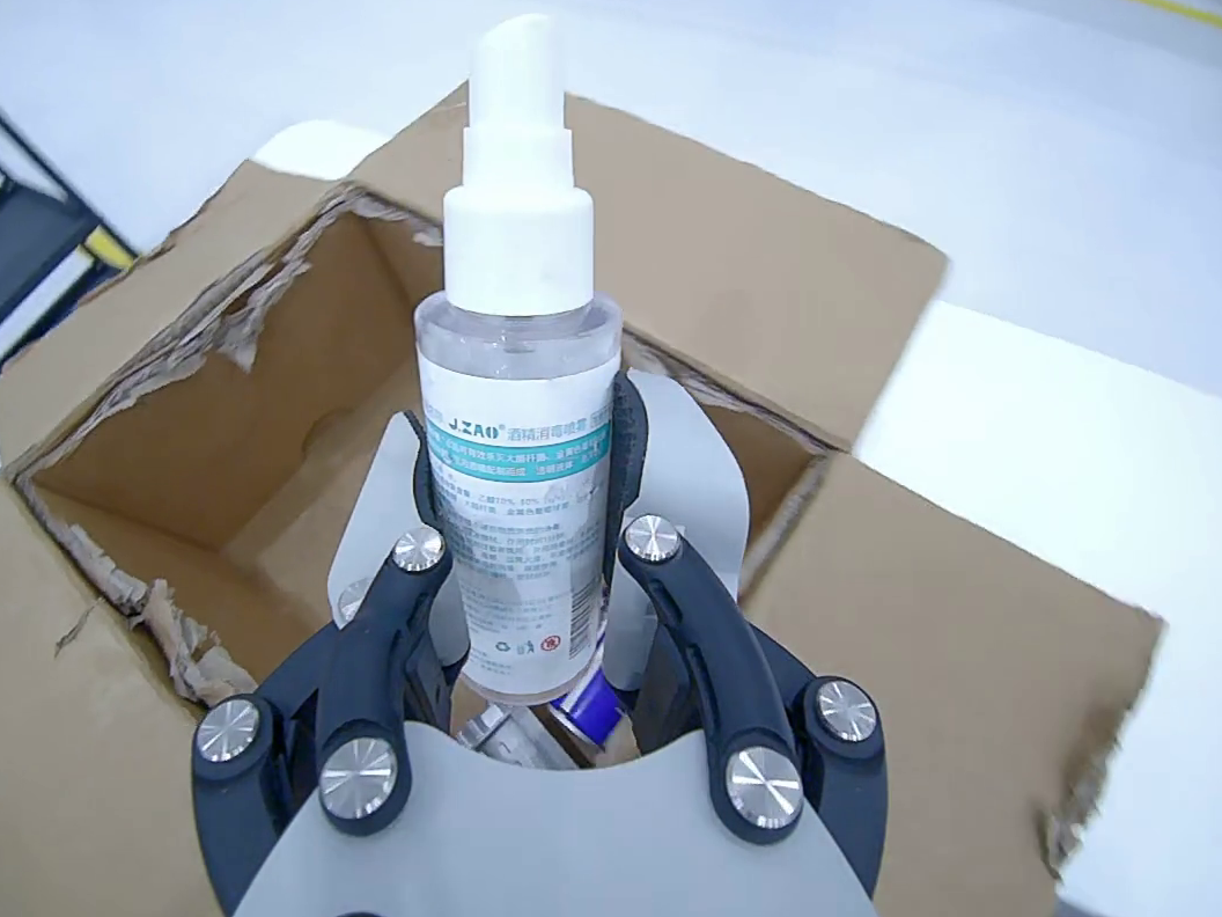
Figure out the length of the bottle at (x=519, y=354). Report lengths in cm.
13.7
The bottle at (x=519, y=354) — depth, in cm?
9.4
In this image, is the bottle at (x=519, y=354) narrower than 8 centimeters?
Yep.
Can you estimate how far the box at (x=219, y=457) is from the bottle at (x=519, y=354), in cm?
33.9
